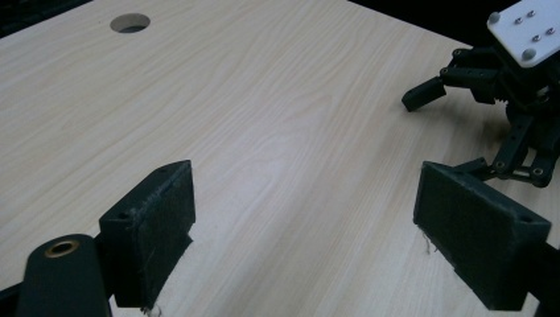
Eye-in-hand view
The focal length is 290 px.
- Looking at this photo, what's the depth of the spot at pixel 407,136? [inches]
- Approximately 11.6 in.
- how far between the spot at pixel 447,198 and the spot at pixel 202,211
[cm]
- Approximately 18.6 cm.
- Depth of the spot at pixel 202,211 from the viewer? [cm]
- Approximately 22.9 cm.
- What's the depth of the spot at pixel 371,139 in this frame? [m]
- Approximately 0.290 m.
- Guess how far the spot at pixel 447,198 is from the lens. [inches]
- Approximately 3.2 in.
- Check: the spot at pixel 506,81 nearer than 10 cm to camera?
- No.
